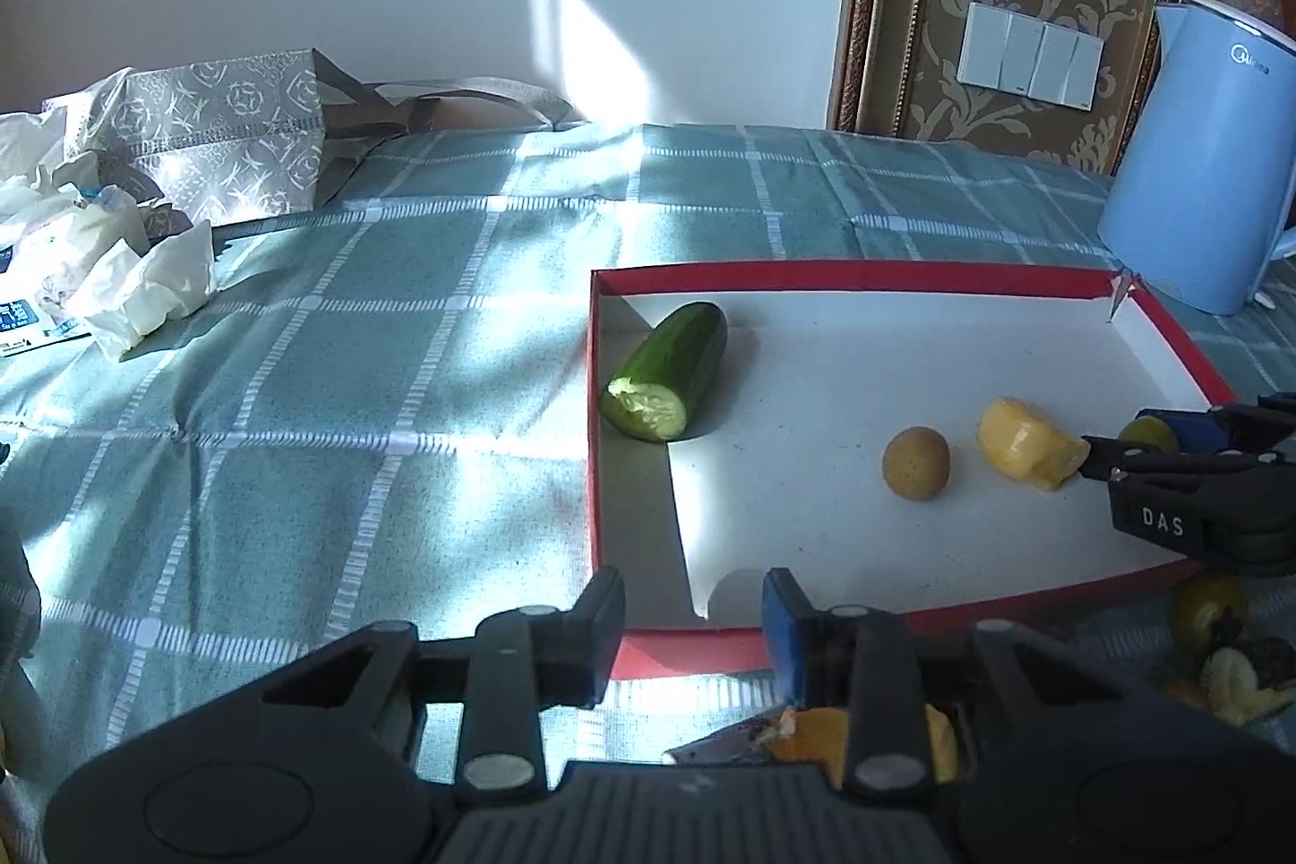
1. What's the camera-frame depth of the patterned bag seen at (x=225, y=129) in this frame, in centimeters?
Close to 36.2 centimeters.
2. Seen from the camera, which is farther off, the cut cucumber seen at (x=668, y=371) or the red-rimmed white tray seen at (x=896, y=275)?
Probably the red-rimmed white tray.
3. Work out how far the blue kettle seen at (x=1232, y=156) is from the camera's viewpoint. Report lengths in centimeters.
33.9 centimeters, roughly.
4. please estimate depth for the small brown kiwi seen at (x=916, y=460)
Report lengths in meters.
Its depth is about 0.234 meters.
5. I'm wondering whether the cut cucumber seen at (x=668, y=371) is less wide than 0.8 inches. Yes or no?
no
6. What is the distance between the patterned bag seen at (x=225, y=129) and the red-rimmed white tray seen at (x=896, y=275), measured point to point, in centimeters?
Best guess: 46.6 centimeters.
